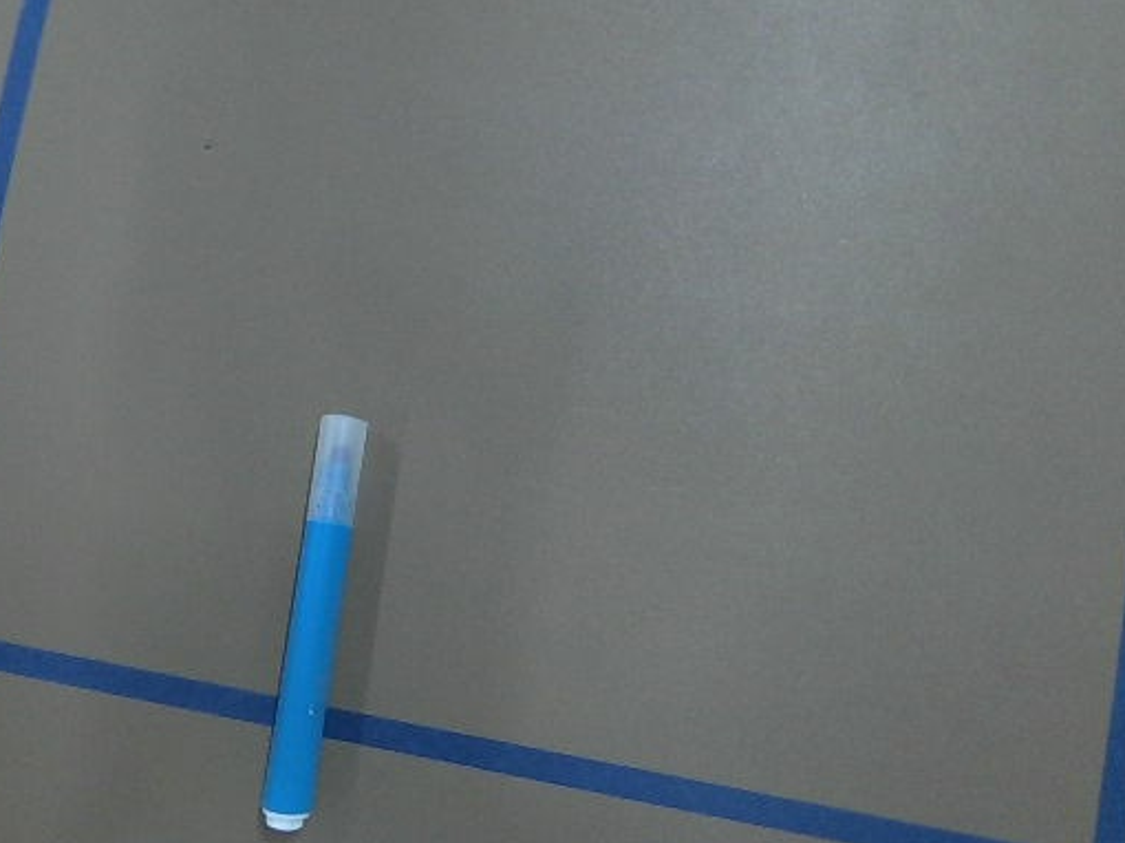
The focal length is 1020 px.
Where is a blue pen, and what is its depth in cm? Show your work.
Location: (294, 753)
Edges: (284, 831), (343, 416)
Apparent span = sqrt((343 - 284)**2 + (831 - 416)**2) = 419 px
True span ~ 13.3 cm
Depth = focal length * true span / apparent span = 1020 * 13.3 / 419 = 32.4 cm
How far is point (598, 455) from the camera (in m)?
0.335
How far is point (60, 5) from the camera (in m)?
0.369
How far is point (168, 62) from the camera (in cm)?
36.3
